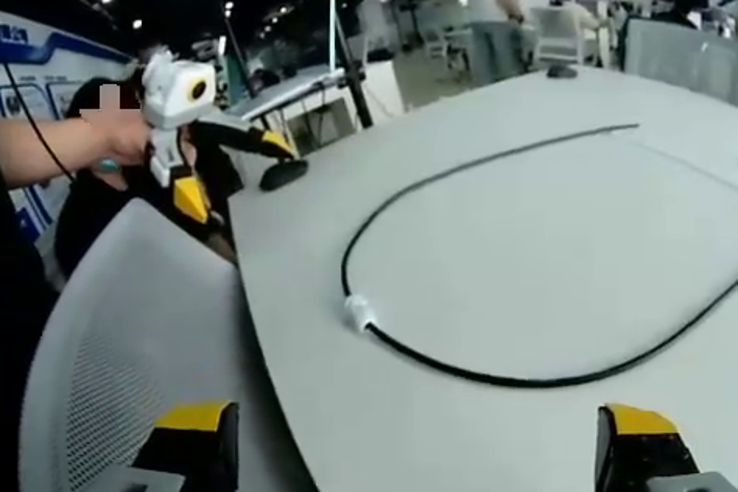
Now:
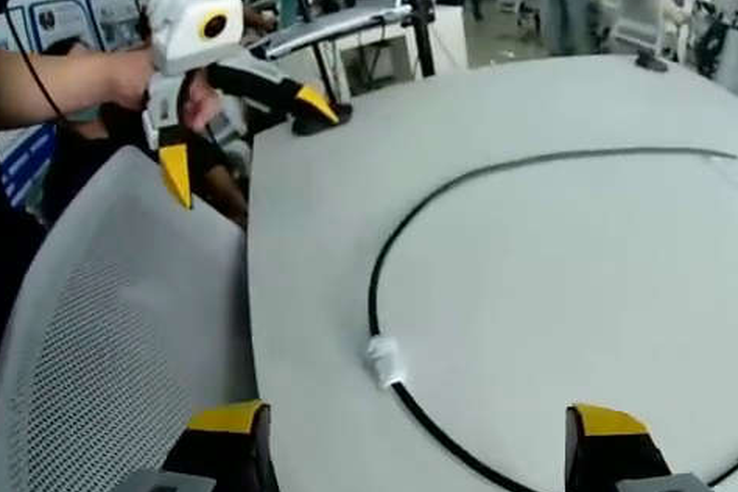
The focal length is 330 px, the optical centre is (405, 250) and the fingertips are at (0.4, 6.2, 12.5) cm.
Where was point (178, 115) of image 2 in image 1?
[181, 159]
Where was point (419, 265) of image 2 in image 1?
[384, 255]
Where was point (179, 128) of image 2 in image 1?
[185, 167]
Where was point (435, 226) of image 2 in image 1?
[391, 227]
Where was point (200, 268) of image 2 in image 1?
[205, 292]
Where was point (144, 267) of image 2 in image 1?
[156, 298]
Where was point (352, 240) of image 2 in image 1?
[324, 247]
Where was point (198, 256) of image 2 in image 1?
[202, 284]
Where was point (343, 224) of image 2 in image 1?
[315, 240]
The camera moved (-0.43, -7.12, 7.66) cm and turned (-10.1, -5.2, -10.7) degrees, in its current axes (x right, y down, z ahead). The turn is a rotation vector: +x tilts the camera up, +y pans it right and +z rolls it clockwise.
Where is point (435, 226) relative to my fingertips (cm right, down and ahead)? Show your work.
In image 1: (391, 227)
Lens distortion: small
With the camera's turn undone = (391, 227) rotated by (10.1, 5.2, 10.7) degrees = (431, 168)
Shift in y = 168 - 226 = -58 px
Pixels from centre = 168 - 250 = -82 px
Depth = (focal length * move down - pixels from centre * move ahead) / shift = (330 * (-7.12) - (-82) * 7.66) / (-58) = (-2349.6 - (-628.12)) / (-58) = -1721.48 / (-58) = 29.7 cm
Right of the camera = (x - centre x) * depth / focal length = (435 - 405) * 29.7 / 330 = 2.7 cm
Down from the camera = (y - centre y) * depth / focal length = (226 - 250) * 29.7 / 330 = -2.2 cm
From the fingertips = (right, down, depth) - fingertips = (2.7, -2.2, 29.7) - (0.4, 6.2, 12.5) = (2.3, -8.4, 17.2) cm
Between the fingers? no
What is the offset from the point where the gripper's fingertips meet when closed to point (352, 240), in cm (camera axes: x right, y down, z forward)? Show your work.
In image 1: (324, 247)
Lens distortion: small
With the camera's turn undone = (324, 247) rotated by (10.1, 5.2, 10.7) degrees = (361, 177)
Shift in y = 177 - 240 = -63 px
Pixels from centre = 177 - 250 = -73 px
Depth = (focal length * move down - pixels from centre * move ahead) / shift = (330 * (-7.12) - (-73) * 7.66) / (-63) = (-2349.6 - (-559.18)) / (-63) = -1790.42 / (-63) = 28.4 cm
Right of the camera = (x - centre x) * depth / focal length = (352 - 405) * 28.4 / 330 = -4.6 cm
Down from the camera = (y - centre y) * depth / focal length = (240 - 250) * 28.4 / 330 = -0.9 cm
From the fingertips = (right, down, depth) - fingertips = (-4.6, -0.9, 28.4) - (0.4, 6.2, 12.5) = (-5.0, -7.1, 15.9) cm
Between the fingers? no
